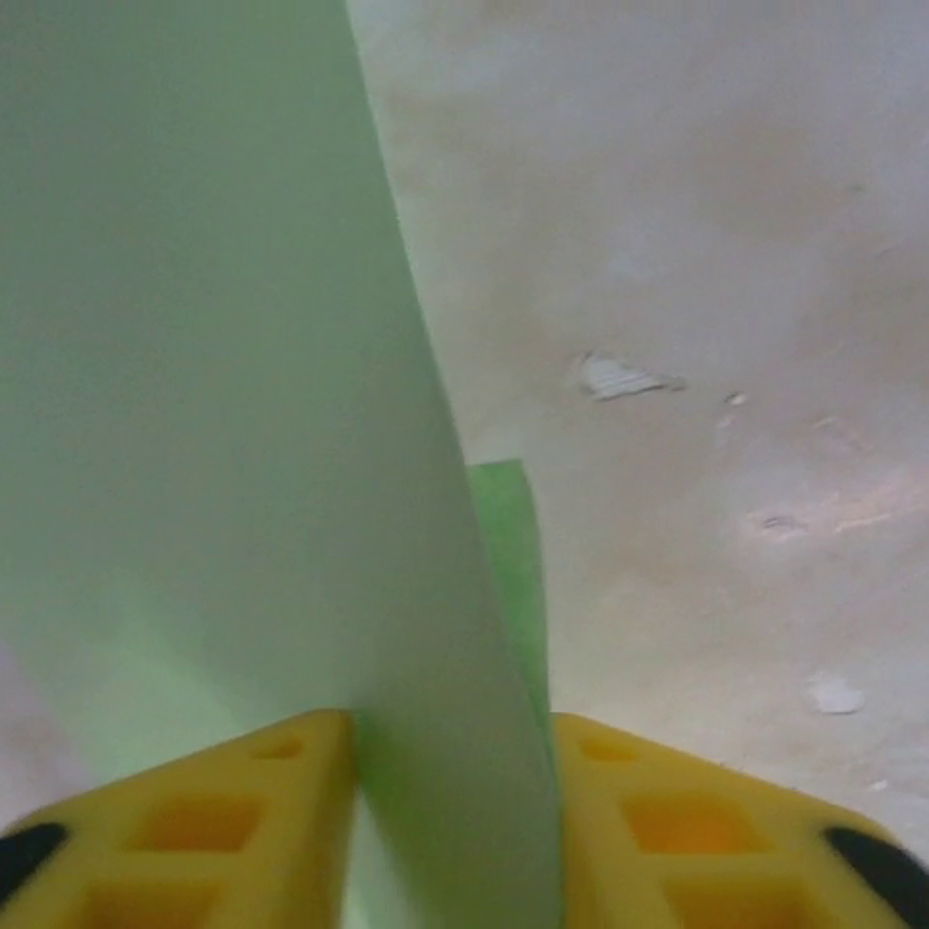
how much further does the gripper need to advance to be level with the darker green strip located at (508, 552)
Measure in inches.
~0.7in
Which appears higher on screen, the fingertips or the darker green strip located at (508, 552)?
The darker green strip located at (508, 552)
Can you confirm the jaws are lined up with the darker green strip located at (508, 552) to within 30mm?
Yes
